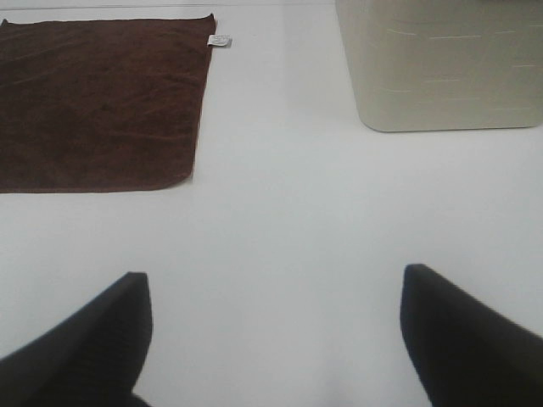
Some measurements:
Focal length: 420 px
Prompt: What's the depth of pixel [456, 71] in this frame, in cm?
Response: Close to 42.0 cm.

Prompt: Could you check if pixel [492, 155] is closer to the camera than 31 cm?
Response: no

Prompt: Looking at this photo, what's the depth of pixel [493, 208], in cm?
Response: Approximately 42.3 cm.

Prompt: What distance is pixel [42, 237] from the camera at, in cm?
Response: The depth is 40.5 cm.

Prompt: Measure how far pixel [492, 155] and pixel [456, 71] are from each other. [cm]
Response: I get 10.9 cm.

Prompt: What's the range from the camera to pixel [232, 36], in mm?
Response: It's roughly 604 mm from the lens.

